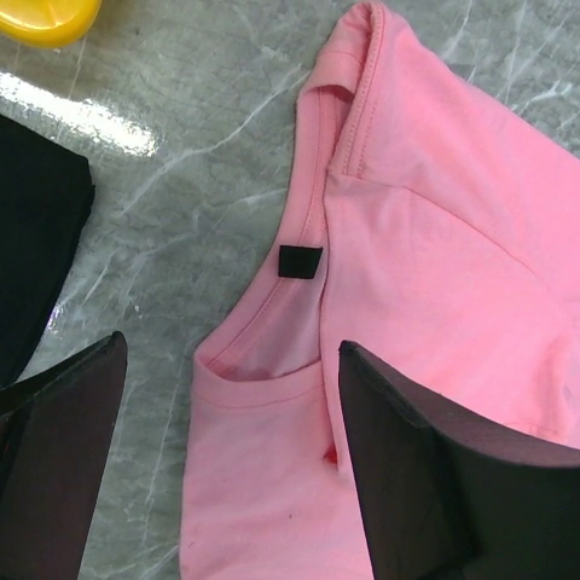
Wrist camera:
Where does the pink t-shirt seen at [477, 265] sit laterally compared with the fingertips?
right 13.3 cm
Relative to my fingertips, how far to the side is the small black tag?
right 2.9 cm
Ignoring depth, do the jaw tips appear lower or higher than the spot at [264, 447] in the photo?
higher
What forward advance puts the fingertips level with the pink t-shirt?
10.0 cm
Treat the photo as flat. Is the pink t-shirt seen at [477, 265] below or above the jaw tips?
above
